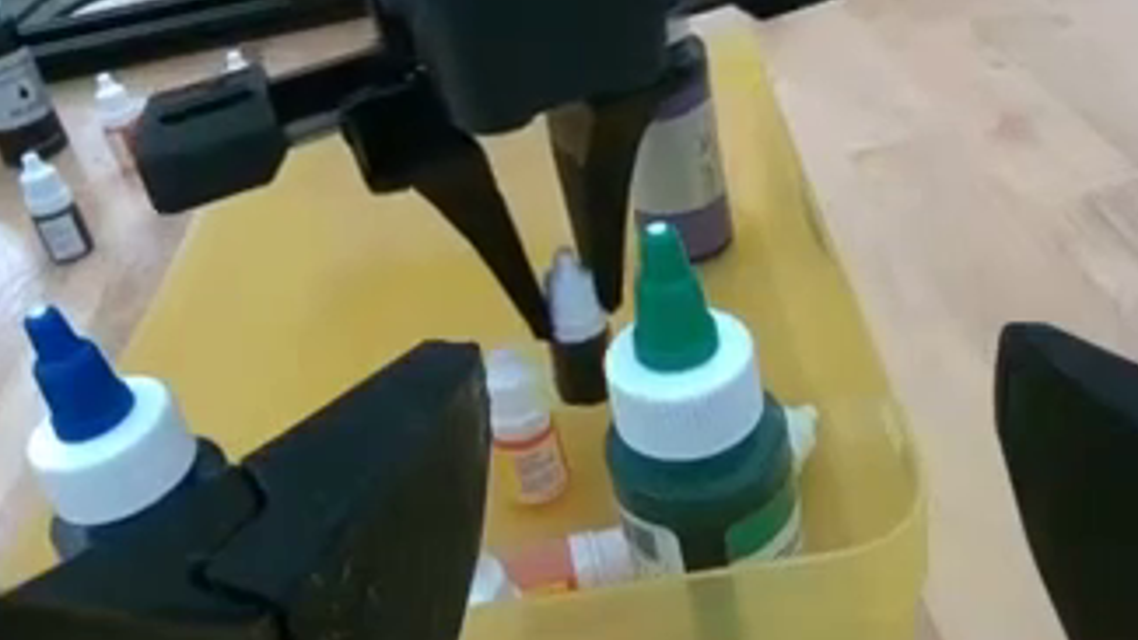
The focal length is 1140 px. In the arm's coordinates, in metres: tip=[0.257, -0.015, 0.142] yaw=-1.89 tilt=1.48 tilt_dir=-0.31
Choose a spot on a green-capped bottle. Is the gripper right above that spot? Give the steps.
Green-capped bottle: pixel (677, 410)
Spot straight below the gripper: below the image
Gap right in the image ≈ -0.013 m
Gap up in the image ≈ 0.066 m
Image right, in the arm's axes = (cos(yaw), sin(yaw)) = (cos(-1.89), sin(-1.89)) = (-0.314, -0.949)
Image up, in the arm's axes = (-sin(yaw), cos(yaw)) = (0.949, -0.314)
Move = gap right * image right + gap up * image up = -0.013 * (-0.314, -0.949) + 0.066 * (0.949, -0.314) = (0.067, -0.008) m
Target = tip + move = (0.257, -0.015) + (0.067, -0.008) = (0.324, -0.023) m
Distance to move = sqrt(0.067^2 + (-0.008)^2) = 0.067 m
Lined up (within 0.02 m)? 0.067 >= 0.02, so no
